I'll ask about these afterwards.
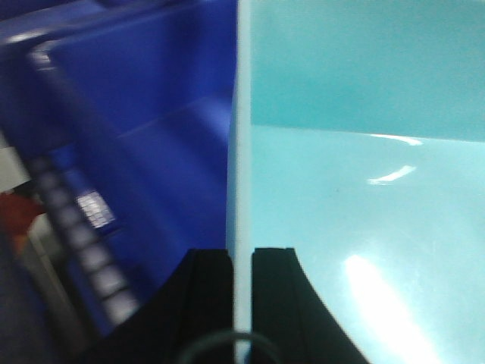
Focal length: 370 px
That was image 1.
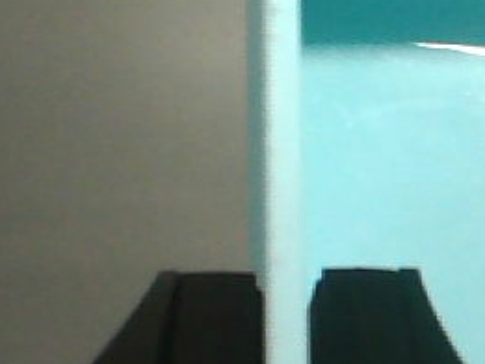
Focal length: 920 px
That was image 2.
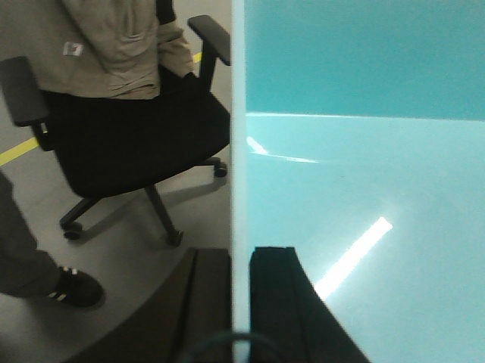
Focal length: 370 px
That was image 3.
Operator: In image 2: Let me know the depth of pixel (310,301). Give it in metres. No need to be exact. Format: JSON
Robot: {"estimate_m": 0.10}
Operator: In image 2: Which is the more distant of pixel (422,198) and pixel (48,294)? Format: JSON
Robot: {"estimate": "pixel (48,294)"}
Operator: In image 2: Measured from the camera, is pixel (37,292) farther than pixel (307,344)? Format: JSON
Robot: {"estimate": true}
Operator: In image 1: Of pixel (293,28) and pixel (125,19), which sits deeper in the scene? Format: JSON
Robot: {"estimate": "pixel (125,19)"}
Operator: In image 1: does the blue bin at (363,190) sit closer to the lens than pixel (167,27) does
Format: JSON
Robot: {"estimate": true}
